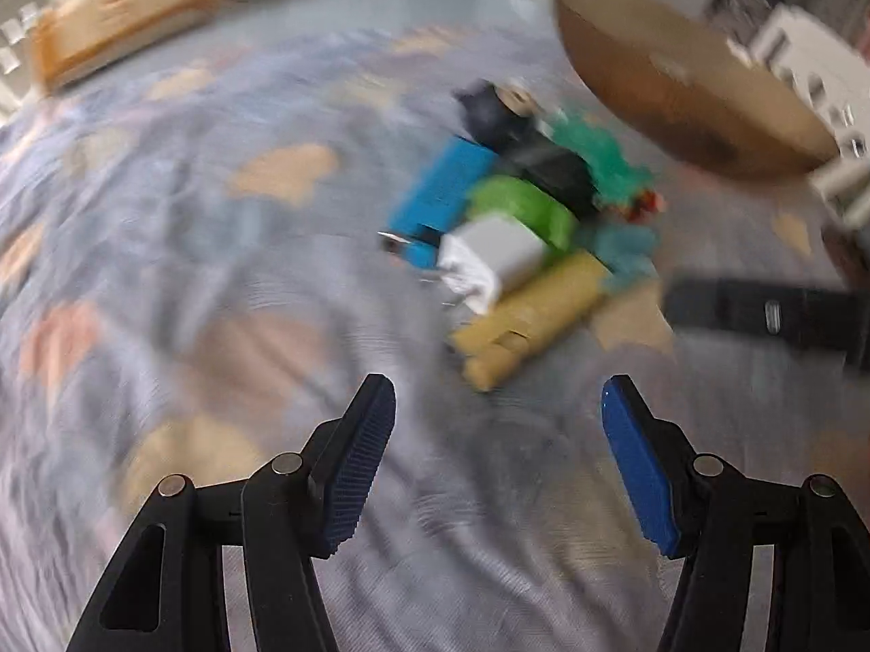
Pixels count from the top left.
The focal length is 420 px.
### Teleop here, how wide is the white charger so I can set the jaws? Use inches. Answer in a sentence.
That'd be about 1.5 in.

